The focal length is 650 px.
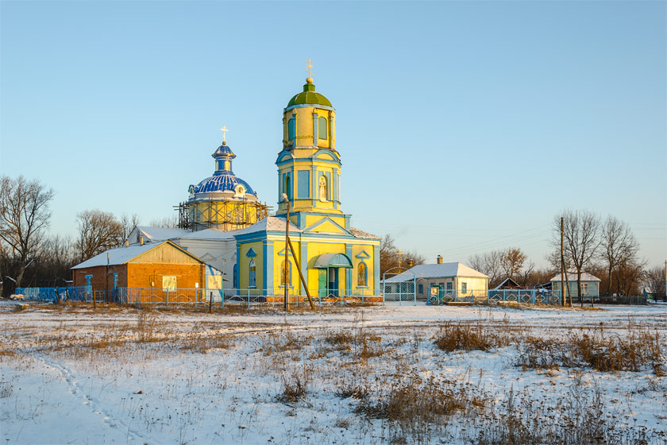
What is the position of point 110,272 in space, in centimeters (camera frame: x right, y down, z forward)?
(-1400, 312, 4094)

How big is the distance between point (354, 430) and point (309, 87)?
39881 mm

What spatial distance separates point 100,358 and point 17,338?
17.0 feet

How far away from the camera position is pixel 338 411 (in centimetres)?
989

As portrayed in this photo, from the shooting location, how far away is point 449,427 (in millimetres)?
8953

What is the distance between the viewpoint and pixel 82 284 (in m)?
45.6

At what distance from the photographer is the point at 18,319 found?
2512 centimetres

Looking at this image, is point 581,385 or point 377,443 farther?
point 581,385

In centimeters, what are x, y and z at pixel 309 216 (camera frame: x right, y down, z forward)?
(-165, -40, 4428)

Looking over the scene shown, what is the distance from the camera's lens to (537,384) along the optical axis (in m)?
11.3

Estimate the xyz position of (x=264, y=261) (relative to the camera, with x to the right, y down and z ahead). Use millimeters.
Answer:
(-4425, 2532, 41969)

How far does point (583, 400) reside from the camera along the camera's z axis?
10.2m

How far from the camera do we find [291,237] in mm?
43125

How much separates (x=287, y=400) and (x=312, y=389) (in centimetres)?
84

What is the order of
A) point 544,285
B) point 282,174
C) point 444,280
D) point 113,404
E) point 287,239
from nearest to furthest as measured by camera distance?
point 113,404, point 287,239, point 282,174, point 444,280, point 544,285

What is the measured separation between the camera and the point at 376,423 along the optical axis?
361 inches

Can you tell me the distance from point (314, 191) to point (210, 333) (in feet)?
86.1

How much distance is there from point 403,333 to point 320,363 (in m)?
5.56

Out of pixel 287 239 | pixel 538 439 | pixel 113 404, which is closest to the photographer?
pixel 538 439

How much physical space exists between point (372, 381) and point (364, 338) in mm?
4908

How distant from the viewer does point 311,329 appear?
21.0m

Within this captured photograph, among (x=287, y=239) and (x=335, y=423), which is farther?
(x=287, y=239)

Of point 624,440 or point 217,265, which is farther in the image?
point 217,265
